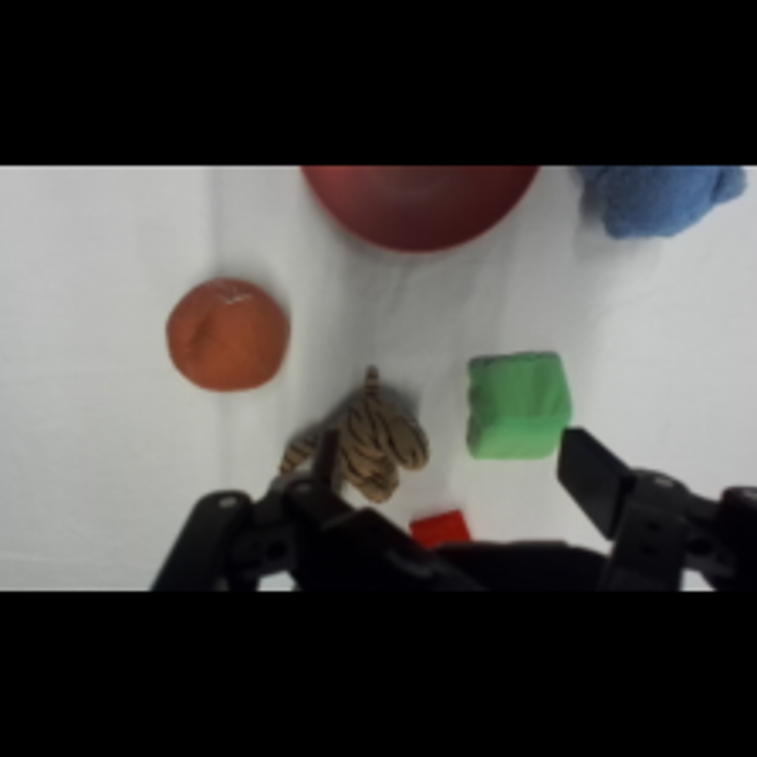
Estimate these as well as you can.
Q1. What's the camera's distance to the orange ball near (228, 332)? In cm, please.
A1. 30.7

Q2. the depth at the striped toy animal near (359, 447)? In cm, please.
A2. 34.8

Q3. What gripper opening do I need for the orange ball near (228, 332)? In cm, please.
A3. 9.2

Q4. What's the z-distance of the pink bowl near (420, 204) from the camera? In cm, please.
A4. 33.7

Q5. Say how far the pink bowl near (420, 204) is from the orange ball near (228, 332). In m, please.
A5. 0.187

